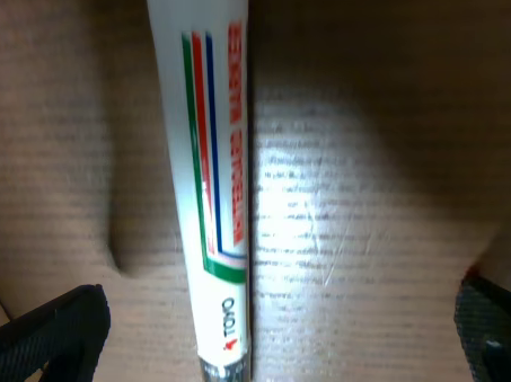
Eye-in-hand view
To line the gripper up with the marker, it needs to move 13 mm to the left.
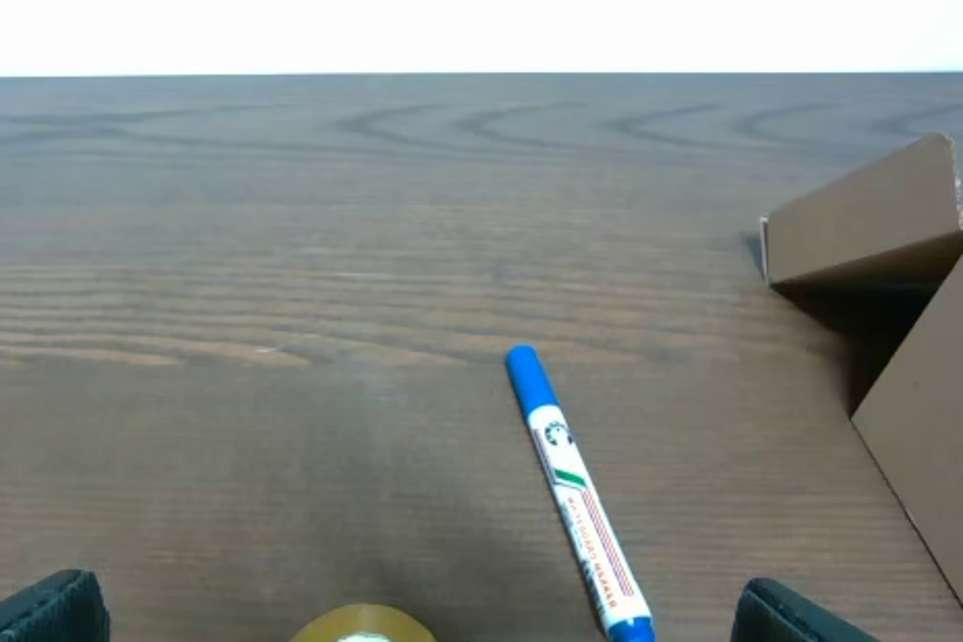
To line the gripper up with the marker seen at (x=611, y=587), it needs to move 69 mm to the right.
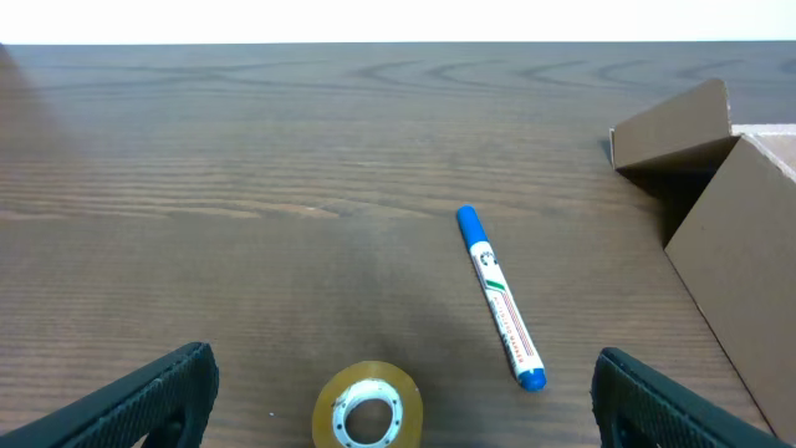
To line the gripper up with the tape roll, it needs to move 15 mm to the left.
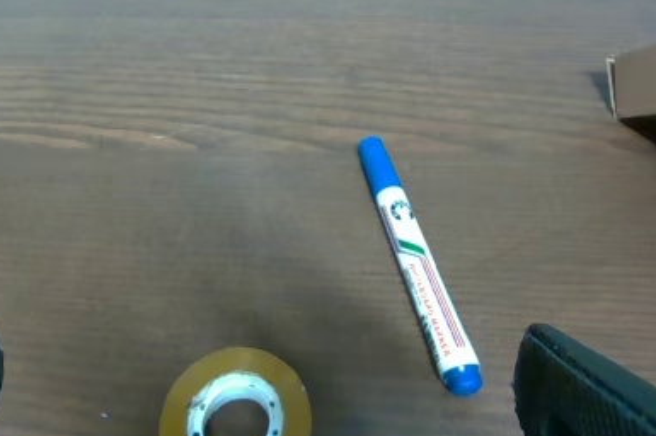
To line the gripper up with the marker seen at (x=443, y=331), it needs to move 80 mm to the right.
